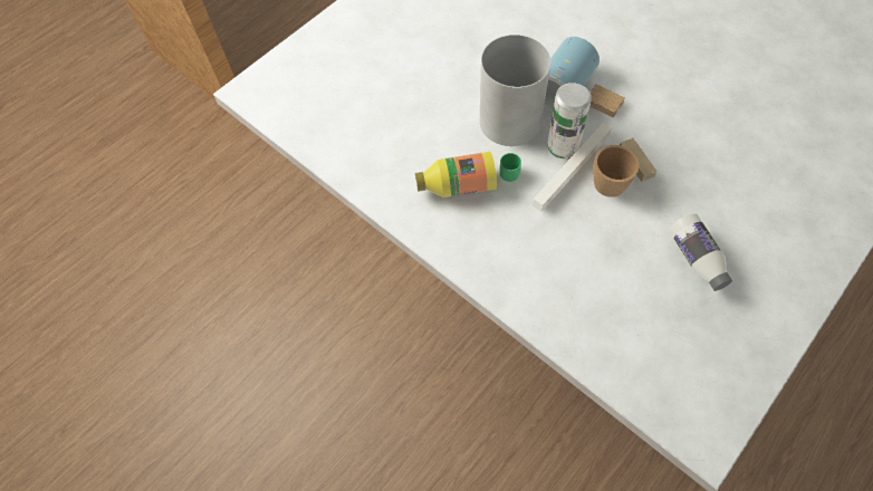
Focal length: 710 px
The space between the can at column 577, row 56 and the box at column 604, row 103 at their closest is 0.015 metres.
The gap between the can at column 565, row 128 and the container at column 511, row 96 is 0.022 metres.
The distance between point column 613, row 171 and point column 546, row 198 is 0.131 metres.
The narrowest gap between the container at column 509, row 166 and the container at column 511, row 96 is 0.036 metres.
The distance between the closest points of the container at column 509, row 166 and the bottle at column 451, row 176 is 0.014 metres.
